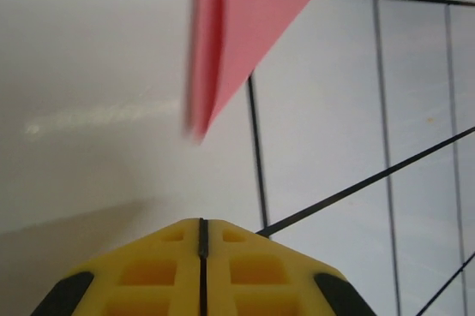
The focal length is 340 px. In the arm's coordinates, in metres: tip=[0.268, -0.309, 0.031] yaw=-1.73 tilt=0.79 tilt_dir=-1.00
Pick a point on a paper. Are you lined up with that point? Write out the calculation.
Paper: at (243, 8)
Spot straight below the gripper: (165, 219)
Offset right in the image ~ 0.032 m
Offset up in the image ~ 0.076 m
Image right, in the arm's axes = (cos(yaw), sin(yaw)) = (cos(-1.73), sin(-1.73)) = (-0.159, -0.987)
Image up, in the arm's axes = (-sin(yaw), cos(yaw)) = (0.987, -0.159)
Move = offset right * image right + offset up * image up = 0.032 * (-0.159, -0.987) + 0.076 * (0.987, -0.159) = (0.070, -0.044) m
Target = tip + move = (0.268, -0.309) + (0.070, -0.044) = (0.338, -0.353) m
Length of the move = sqrt(0.070**2 + (-0.044)**2) = 0.083 m
Lined up (within 0.02 m)? 0.083 >= 0.02, so no
